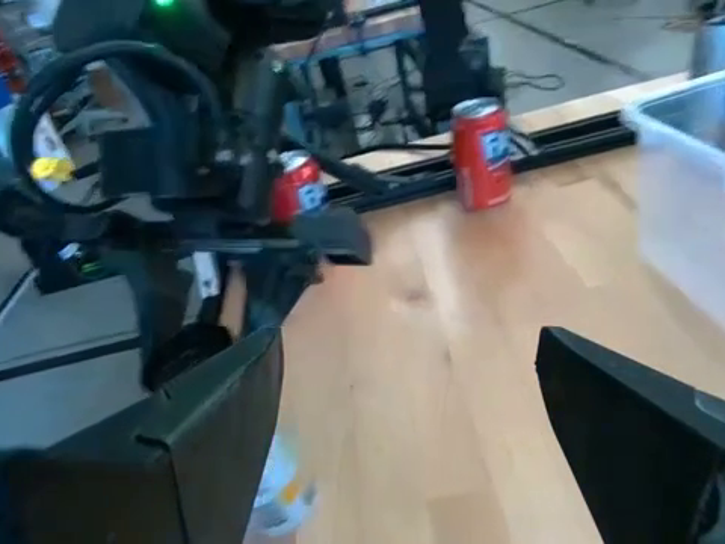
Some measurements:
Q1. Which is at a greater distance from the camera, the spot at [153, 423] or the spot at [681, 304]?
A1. The spot at [681, 304].

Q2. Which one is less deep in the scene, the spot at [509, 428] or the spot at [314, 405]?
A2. The spot at [509, 428].

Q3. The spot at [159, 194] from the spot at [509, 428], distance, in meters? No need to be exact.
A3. 0.29m.

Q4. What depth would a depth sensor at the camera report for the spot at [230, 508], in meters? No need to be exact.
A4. 0.08m.

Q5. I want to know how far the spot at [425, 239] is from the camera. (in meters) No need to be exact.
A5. 0.59m.

